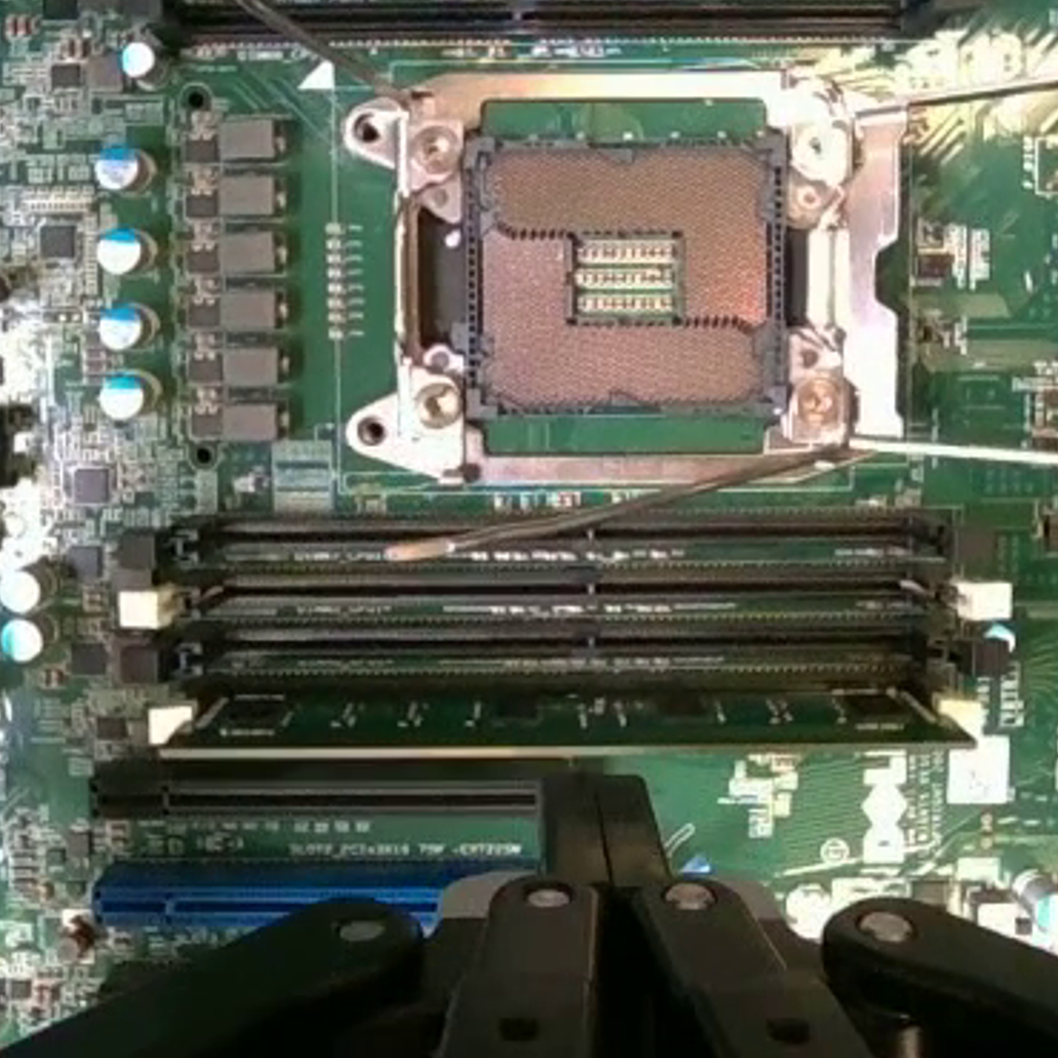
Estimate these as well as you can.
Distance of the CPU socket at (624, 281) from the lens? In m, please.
~0.210 metres
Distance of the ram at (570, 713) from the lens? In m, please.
~0.200 metres
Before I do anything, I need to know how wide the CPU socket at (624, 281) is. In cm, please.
~5.8 centimetres
